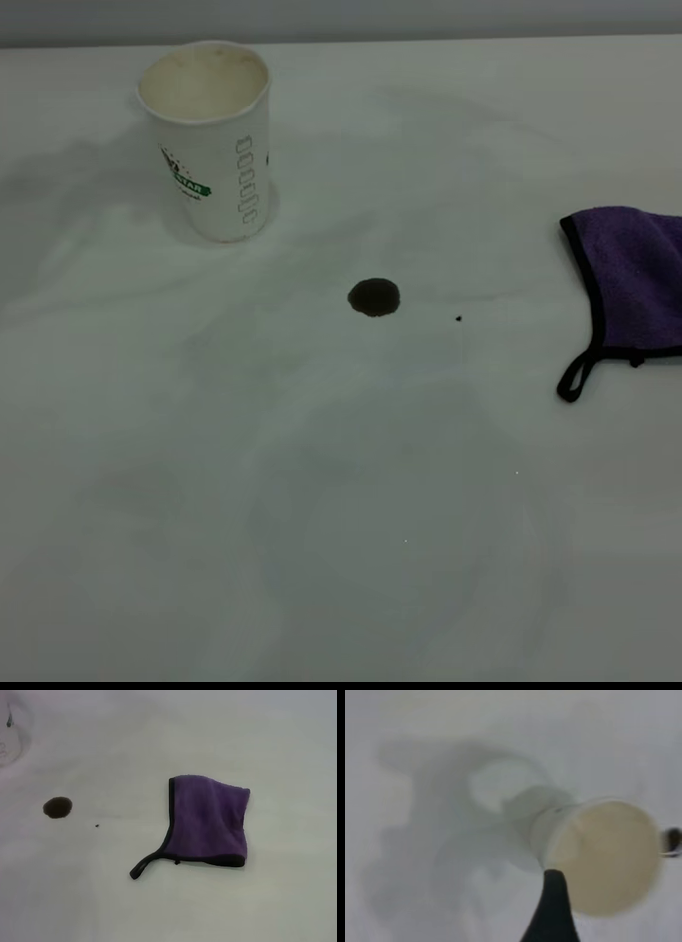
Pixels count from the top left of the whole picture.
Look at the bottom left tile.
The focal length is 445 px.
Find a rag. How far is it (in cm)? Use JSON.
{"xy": [208, 822], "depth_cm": 56.9}
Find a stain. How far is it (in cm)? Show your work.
Pixel: (57, 808)
Opposite edges: (42, 807), (72, 807)
Span in the image = 72 - 42 = 30 px
Physical span ≈ 3.7 cm
Distance = focal length * physical span / span in the image = 445 * 3.7 / 30 = 54.9 cm
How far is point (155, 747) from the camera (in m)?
0.65
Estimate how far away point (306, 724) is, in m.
0.69
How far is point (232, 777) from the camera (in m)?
0.62
